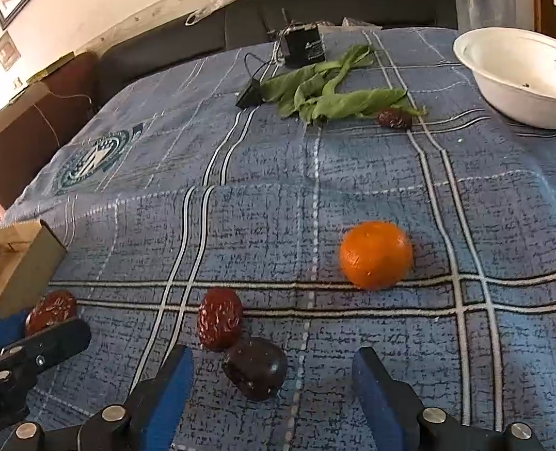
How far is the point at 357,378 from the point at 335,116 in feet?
0.672

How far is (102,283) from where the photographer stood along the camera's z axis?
0.645 ft

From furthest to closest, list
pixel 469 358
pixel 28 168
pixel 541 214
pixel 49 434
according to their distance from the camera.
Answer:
pixel 28 168 → pixel 541 214 → pixel 469 358 → pixel 49 434

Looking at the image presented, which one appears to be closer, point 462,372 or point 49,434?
point 49,434

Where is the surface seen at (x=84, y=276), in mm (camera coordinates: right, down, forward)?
(-149, 35, 209)

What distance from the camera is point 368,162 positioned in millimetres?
203

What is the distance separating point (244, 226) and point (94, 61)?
1.949m

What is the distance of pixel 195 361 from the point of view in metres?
0.139

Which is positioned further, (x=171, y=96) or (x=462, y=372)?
(x=171, y=96)

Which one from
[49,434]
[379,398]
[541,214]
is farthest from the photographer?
[541,214]

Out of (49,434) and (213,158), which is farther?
(213,158)

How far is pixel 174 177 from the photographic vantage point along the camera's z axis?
0.262 metres

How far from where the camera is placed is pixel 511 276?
12.1 centimetres

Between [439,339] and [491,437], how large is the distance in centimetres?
6.0

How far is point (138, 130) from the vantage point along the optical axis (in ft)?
1.264

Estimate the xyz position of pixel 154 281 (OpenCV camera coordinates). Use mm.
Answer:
(-76, 33, 183)

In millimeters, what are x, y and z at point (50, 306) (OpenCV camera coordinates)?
(-155, 50, 170)

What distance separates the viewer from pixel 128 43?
1296mm

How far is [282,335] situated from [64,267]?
0.206 meters

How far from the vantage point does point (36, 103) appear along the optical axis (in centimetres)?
118.0

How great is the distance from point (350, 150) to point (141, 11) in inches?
68.11

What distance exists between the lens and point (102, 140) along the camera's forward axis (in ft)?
1.369

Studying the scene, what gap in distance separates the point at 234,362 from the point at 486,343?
10.7 cm
